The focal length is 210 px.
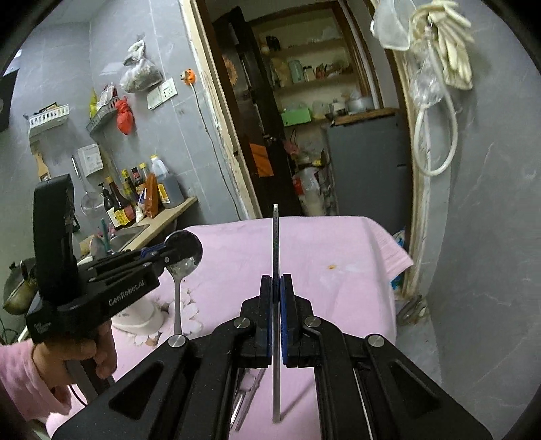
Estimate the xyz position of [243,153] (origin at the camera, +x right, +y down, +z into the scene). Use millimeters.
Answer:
(-115, -305, 800)

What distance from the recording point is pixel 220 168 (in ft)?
2.574

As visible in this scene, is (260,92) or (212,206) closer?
(212,206)

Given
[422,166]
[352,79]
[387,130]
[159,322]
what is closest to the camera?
[159,322]

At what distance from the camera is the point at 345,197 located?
1.072 meters

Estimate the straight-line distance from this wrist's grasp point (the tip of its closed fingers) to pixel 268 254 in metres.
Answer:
0.236

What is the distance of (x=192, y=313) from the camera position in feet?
0.934

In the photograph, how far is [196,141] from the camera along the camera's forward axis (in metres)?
0.741

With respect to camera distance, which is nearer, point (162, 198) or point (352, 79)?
point (162, 198)

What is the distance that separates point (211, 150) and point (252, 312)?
781 mm

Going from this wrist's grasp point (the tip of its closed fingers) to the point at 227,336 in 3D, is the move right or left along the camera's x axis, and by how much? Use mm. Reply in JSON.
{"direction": "left", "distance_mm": 17}

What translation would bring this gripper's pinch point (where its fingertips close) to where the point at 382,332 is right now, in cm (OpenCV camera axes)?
(11.9, 7.7, 5.3)

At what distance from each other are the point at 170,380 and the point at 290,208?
1.633 m

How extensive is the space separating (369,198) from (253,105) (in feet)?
3.458

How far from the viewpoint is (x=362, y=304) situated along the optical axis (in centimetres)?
22.4

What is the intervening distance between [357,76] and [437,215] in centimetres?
146.2

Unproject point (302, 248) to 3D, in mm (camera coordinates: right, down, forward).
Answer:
(52, 34, 355)

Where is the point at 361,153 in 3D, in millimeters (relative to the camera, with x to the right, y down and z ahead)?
(450, -378, 931)

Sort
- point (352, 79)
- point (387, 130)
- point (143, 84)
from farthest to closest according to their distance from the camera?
point (352, 79)
point (387, 130)
point (143, 84)

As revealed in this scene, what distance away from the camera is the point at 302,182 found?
1.625m

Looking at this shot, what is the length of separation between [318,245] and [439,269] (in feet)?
2.539

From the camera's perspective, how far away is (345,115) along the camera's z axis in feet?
3.334

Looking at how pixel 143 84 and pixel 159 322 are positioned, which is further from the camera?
pixel 143 84

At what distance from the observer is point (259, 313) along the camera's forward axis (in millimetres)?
85

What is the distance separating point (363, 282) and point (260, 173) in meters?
1.385

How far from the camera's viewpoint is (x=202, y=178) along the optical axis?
0.824 m

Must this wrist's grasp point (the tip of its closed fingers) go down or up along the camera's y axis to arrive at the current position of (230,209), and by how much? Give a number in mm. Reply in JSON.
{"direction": "up", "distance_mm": 118}
